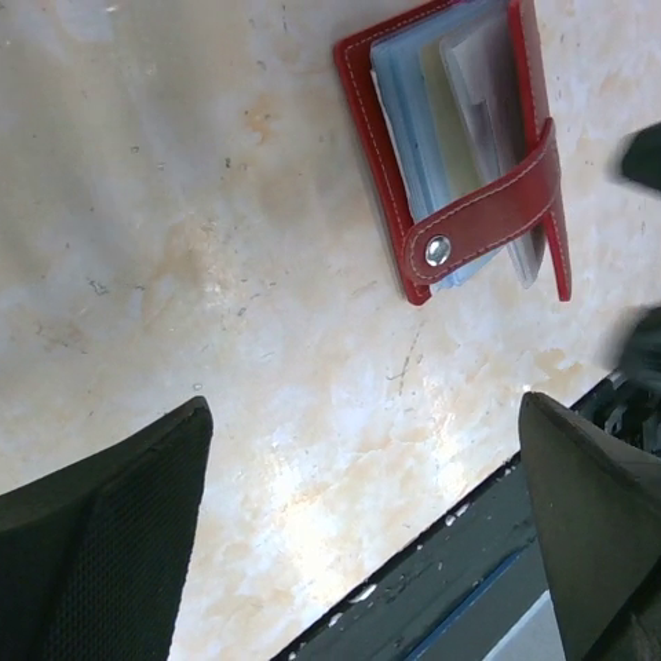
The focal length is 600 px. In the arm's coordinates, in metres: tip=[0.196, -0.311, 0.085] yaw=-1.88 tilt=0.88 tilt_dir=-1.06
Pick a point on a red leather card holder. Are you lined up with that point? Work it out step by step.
Red leather card holder: at (515, 205)
Where the gripper would land, going straight down: (234, 343)
Offset right in the picture ~ 0.070 m
Offset up in the picture ~ 0.047 m
Picture right, in the arm's axes = (cos(yaw), sin(yaw)) = (cos(-1.88), sin(-1.88)) = (-0.304, -0.953)
Picture up, in the arm's axes = (-sin(yaw), cos(yaw)) = (0.953, -0.304)
Move = offset right * picture right + offset up * picture up = 0.070 * (-0.304, -0.953) + 0.047 * (0.953, -0.304) = (0.024, -0.081) m
New position = tip + move = (0.196, -0.311) + (0.024, -0.081) = (0.220, -0.392) m
Distance to move = sqrt(0.024**2 + (-0.081)**2) = 0.084 m
Lined up (within 0.02 m)? 0.084 >= 0.02, so no
